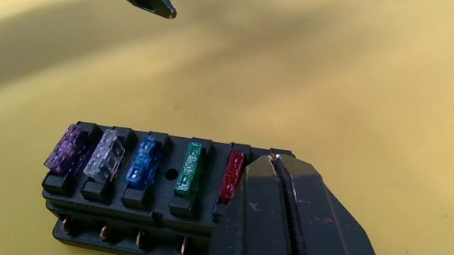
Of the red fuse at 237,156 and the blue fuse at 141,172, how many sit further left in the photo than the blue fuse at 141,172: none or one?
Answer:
None
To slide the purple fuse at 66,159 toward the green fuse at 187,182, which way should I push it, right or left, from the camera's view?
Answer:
Right
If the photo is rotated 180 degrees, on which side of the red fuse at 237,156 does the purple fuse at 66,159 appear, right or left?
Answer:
Right
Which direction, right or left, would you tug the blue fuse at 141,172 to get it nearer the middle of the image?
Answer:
Right
